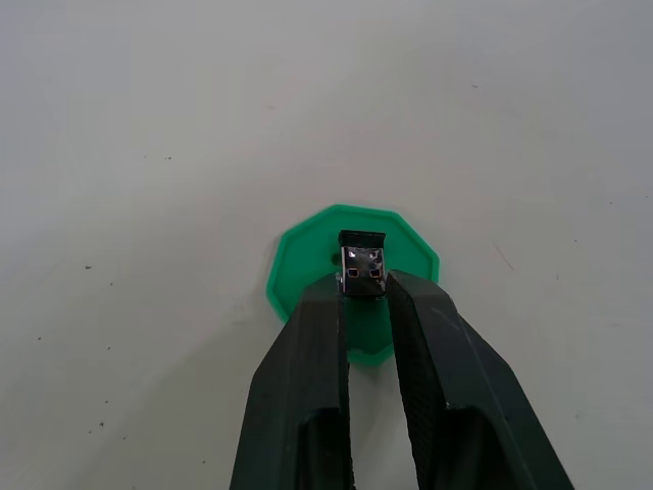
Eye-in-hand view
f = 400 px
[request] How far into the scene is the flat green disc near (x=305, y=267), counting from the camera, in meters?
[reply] 0.118
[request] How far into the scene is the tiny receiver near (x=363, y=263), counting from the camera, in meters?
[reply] 0.113
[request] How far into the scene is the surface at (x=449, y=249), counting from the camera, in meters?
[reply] 0.123
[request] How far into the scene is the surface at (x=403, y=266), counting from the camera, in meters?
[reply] 0.118
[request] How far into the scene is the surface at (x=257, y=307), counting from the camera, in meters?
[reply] 0.115
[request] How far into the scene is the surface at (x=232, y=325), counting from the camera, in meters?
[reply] 0.113
